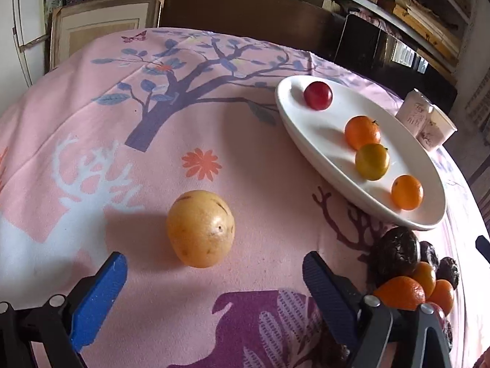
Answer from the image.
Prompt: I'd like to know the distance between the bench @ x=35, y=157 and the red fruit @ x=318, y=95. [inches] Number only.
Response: 12.5

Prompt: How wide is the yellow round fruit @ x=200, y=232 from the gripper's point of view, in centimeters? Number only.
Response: 3.6

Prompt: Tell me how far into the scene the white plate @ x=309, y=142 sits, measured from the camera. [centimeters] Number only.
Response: 15.8

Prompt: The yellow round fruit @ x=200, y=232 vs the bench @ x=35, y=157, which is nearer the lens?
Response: yellow round fruit

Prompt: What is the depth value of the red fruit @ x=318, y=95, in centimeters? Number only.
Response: 24.0

